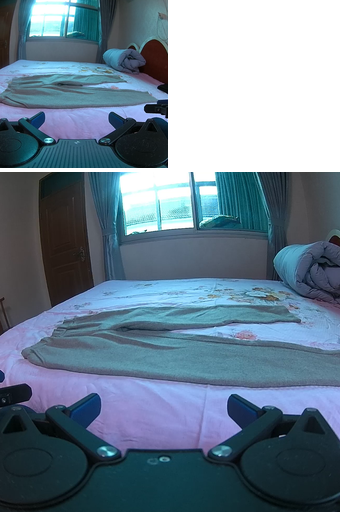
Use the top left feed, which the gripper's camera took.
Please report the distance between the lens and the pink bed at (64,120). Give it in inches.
10.9

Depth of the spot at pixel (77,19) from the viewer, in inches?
72.9

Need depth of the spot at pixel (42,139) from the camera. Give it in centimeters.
5.7

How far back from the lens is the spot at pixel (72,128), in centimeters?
25.9

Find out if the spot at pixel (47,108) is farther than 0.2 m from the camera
yes

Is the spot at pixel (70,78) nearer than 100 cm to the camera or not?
yes

